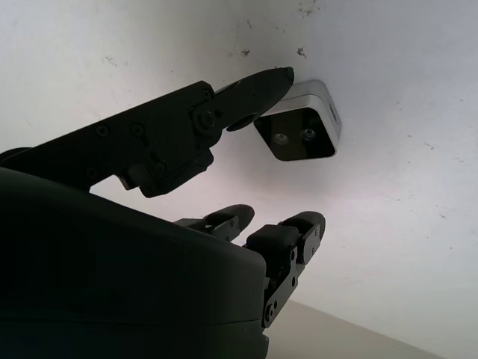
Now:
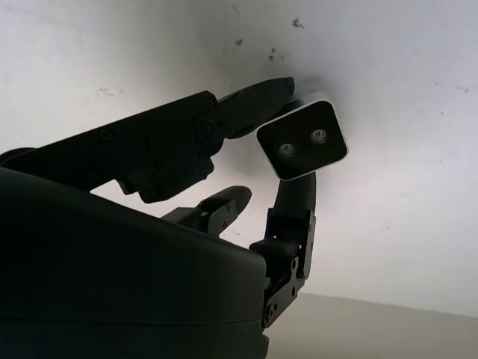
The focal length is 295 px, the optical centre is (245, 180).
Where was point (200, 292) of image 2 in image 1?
on the gripper
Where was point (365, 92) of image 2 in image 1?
[348, 126]
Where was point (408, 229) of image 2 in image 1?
[362, 253]
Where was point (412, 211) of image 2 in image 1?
[368, 238]
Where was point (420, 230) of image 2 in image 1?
[372, 257]
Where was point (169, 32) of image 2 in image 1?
[184, 26]
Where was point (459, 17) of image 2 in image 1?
[437, 87]
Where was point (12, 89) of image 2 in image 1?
[17, 33]
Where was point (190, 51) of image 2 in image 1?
[200, 48]
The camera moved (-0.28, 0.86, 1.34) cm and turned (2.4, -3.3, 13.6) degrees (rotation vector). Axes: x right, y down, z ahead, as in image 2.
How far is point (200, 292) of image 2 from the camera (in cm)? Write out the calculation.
In image 1: it moves with the camera, so can't triangulate
Estimated depth ≈ 7.1 cm
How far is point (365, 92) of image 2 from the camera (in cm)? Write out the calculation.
In image 1: (348, 126)
Lens distortion: small
Corrected for the turn = (348, 126) rotated by (-2.4, 3.3, -13.6) degrees = (352, 113)
Disparity in y = 113 - 92 = 21 px
Pixels from centre = 113 - 180 = -67 px
Depth = (focal length · move down - pixels from centre · move ahead) / disparity = (295 · 0.86 - (-67) · 1.34) / 21 = (253.7 - (-89.78)) / 21 = 343.48 / 21 = 16.4 cm
